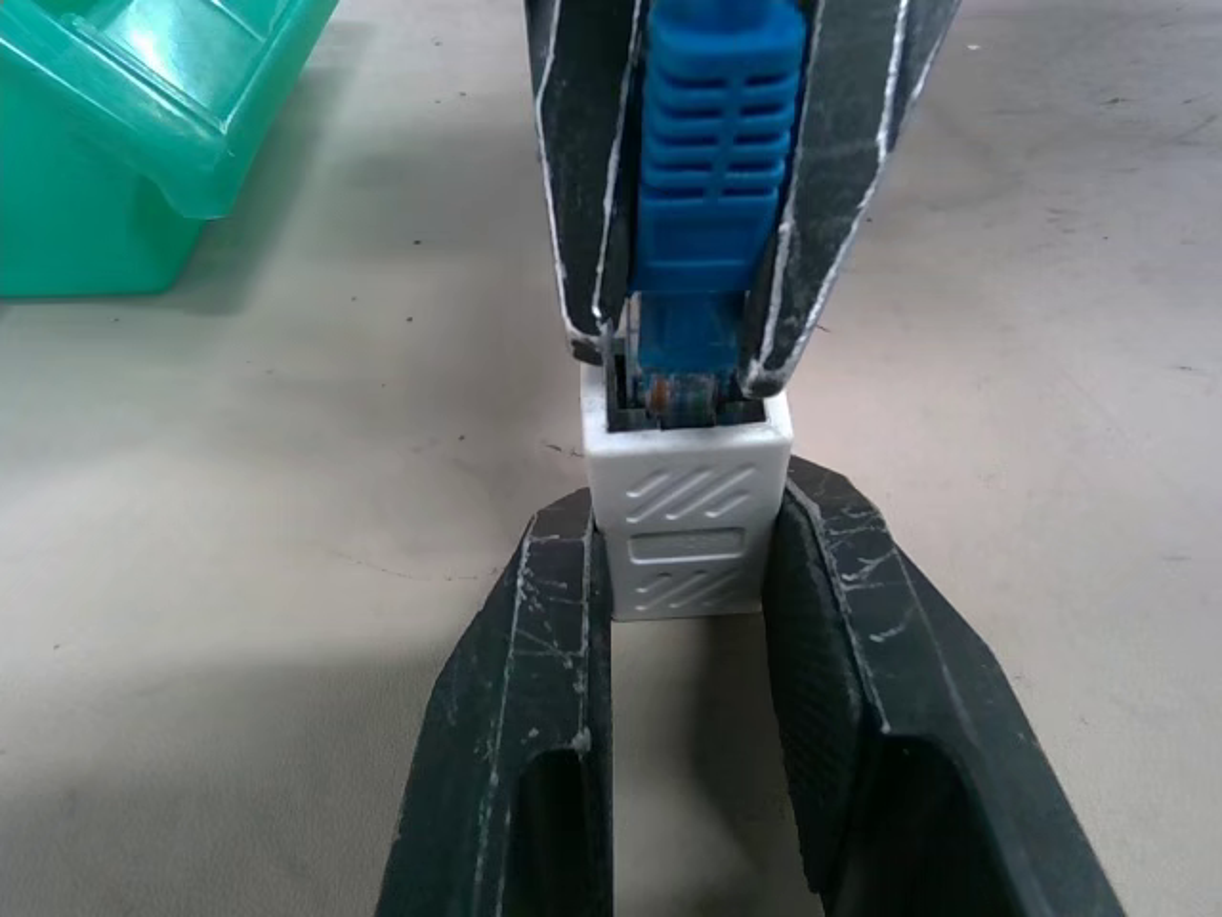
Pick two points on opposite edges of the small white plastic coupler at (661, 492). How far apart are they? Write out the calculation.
True size ~ 2.0 cm
Endpoints: (590, 492), (781, 492)
Size in pixels = 781 - 590 = 191 px
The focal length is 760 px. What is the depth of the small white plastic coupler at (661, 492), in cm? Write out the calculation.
Depth = focal length * true size / size in pixels = 760 * 2.0 / 191 = 8.0 cm
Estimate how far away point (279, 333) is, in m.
0.128
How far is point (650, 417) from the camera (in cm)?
7.9
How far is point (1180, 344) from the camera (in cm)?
11.7
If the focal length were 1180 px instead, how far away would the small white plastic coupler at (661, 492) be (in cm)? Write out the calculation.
Depth = focal length * true size / size in pixels = 1180 * 2.0 / 191 = 12.4 cm
